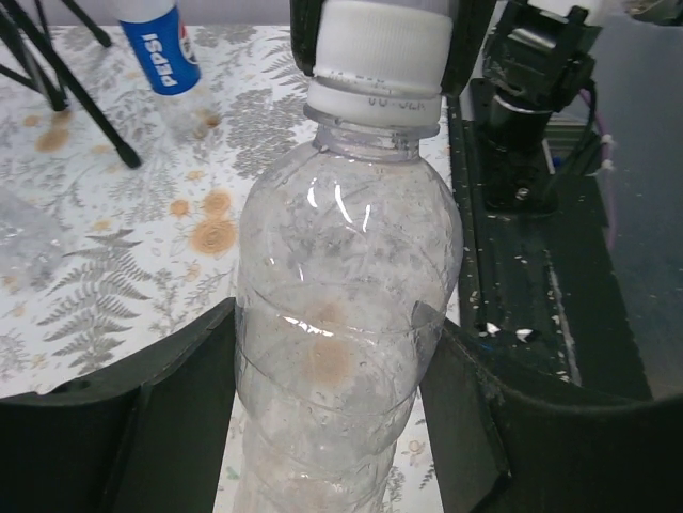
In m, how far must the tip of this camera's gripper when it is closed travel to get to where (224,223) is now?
0.30

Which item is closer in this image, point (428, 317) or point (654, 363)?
point (428, 317)

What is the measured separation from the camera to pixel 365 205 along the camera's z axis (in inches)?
3.72

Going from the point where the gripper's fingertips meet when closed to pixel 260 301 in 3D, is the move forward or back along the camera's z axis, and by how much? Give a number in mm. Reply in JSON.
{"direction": "back", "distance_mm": 45}

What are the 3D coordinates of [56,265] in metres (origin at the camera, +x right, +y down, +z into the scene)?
(-0.270, 0.005, 0.404)

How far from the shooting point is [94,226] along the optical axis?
0.43 metres

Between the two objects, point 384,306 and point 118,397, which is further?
point 384,306

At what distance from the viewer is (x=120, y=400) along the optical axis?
0.07m

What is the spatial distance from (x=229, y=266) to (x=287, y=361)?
303 mm

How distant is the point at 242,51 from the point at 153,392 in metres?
0.59

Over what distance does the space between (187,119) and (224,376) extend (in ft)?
1.35

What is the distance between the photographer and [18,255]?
41.2cm

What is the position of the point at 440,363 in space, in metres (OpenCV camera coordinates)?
(0.029, 0.028, 0.113)

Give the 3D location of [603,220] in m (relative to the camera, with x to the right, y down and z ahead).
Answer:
(0.263, -0.039, 0.403)

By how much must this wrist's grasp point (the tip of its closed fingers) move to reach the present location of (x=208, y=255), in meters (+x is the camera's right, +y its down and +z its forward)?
(-0.118, -0.022, 0.253)

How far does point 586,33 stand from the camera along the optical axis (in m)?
0.32

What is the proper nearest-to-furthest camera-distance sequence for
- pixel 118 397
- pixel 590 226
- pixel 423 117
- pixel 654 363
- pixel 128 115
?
pixel 118 397 → pixel 423 117 → pixel 654 363 → pixel 590 226 → pixel 128 115

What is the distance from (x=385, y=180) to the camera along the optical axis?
9.5 cm

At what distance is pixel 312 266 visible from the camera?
0.10 meters

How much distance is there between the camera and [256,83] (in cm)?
53.6

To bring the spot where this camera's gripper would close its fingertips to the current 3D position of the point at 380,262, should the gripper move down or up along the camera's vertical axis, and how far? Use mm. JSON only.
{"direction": "up", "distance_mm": 18}

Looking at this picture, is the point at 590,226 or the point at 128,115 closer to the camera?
the point at 590,226

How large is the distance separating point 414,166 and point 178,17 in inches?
15.32

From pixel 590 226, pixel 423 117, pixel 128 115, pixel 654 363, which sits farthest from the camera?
pixel 128 115

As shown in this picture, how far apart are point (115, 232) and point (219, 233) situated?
10.8 cm

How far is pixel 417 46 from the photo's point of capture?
0.08 meters

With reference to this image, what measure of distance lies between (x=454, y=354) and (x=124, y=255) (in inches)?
15.17
